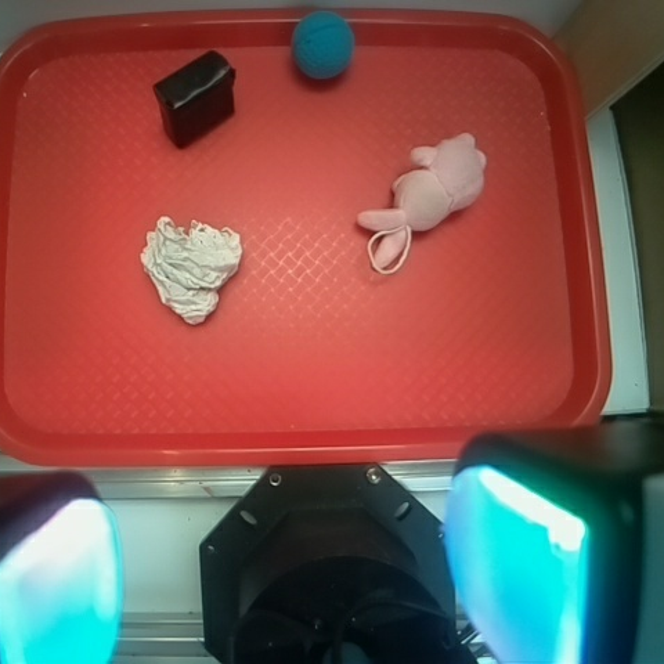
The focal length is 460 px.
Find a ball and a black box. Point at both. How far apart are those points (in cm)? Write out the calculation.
Ball: at (324, 46), depth ≈ 27.9 cm
Black box: at (194, 96), depth ≈ 26.5 cm
Gap across the image ≈ 8.8 cm
Depth gap = 27.9 − 26.5 = 1.4 cm
Distance = √(gap across the image² + depth gap²) = √(8.8² + 1.4²) = 8.9 cm
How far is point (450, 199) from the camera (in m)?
0.275
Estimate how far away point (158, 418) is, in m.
0.290
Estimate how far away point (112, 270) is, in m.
0.296
